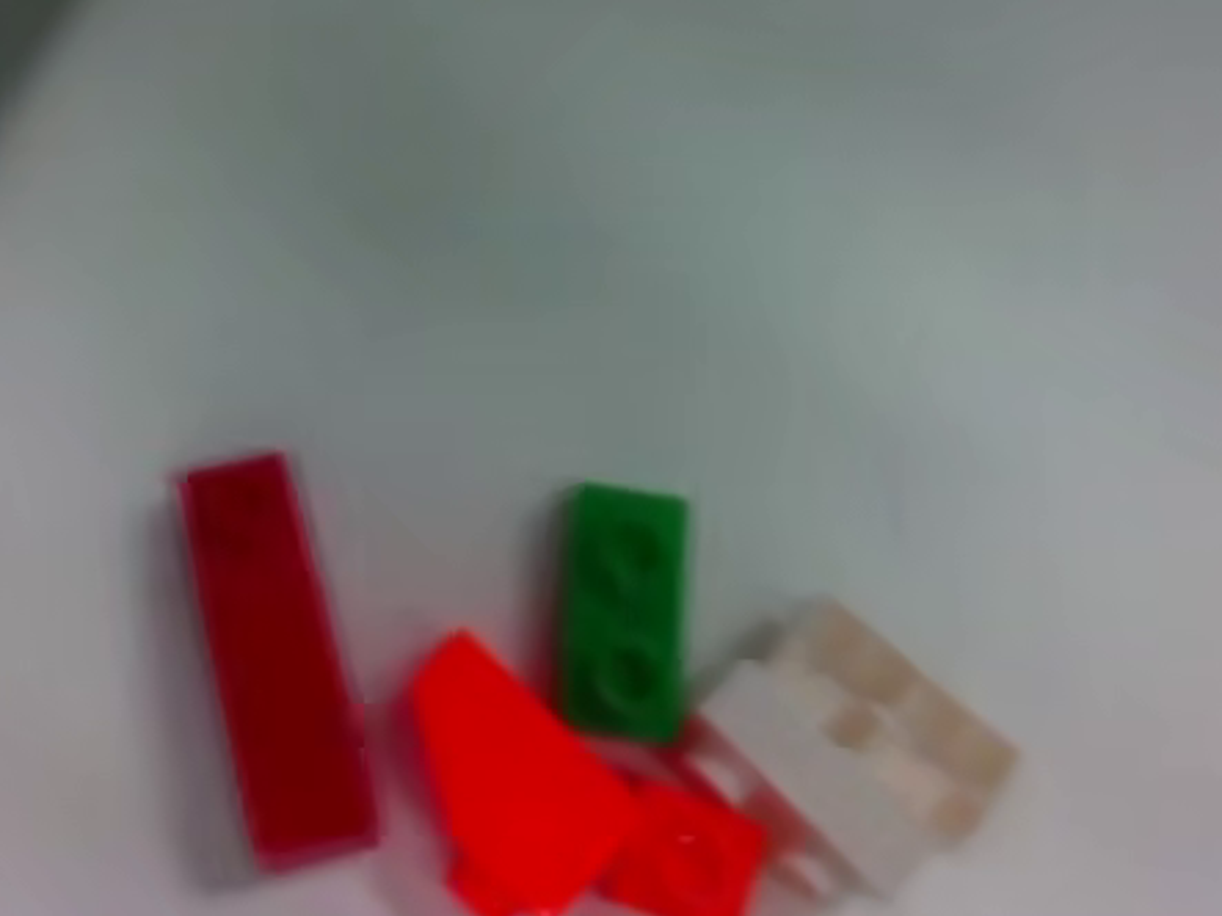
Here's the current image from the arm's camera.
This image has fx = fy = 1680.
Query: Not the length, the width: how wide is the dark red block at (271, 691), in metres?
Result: Approximately 0.015 metres.
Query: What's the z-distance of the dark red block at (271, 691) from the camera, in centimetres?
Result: Approximately 20.1 centimetres.
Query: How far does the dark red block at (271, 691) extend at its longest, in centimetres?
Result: Approximately 4.9 centimetres.
